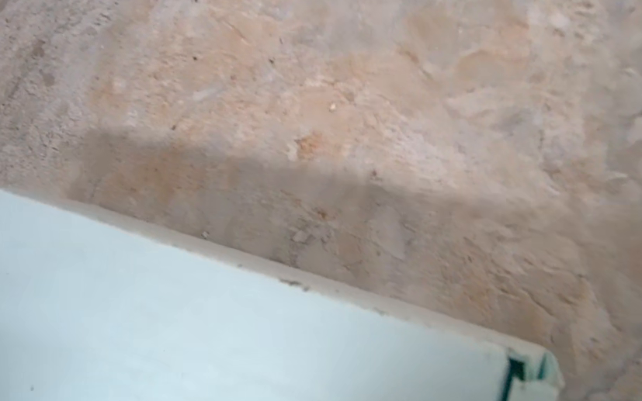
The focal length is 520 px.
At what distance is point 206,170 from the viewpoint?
0.549ft

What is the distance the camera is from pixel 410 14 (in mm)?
143

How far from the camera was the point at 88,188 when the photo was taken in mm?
190

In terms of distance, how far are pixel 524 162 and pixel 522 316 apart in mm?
35

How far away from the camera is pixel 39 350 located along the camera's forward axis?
0.422 ft

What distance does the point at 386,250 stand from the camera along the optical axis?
13.6 centimetres

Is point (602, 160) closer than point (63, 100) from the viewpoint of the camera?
Yes

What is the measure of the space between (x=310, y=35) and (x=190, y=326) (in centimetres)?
8.7

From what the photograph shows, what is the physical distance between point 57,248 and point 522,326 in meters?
0.112

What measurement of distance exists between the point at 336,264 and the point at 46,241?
0.231 feet

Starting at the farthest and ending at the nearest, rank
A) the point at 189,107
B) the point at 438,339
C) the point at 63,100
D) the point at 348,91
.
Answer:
the point at 63,100 → the point at 189,107 → the point at 348,91 → the point at 438,339

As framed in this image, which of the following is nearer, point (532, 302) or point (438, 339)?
point (438, 339)

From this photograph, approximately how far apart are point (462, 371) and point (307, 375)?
0.029m

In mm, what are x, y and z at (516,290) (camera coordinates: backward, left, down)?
(-119, -47, 21)

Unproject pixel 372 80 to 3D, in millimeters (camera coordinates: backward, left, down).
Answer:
(-146, -15, -30)

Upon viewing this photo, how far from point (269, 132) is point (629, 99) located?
96 mm

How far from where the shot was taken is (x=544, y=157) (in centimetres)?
12.1

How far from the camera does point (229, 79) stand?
0.168 meters

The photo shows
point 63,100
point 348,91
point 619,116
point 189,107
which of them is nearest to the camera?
point 619,116

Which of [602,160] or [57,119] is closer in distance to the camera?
[602,160]

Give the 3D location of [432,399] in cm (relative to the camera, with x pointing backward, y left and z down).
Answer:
(-8.4, -1.9, 3.2)

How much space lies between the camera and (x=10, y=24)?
0.221 meters

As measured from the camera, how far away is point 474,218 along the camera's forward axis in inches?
4.98
